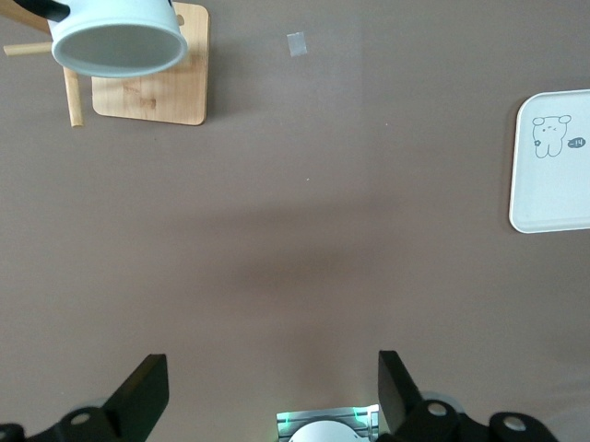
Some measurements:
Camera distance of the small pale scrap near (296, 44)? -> Around 50.8 cm.
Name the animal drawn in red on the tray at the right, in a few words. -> It looks like a bear, but it's drawn in dark lines, not red
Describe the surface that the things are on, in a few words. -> A plain, smooth greyish-brown surface
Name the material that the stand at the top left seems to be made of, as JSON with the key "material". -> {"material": "wood"}
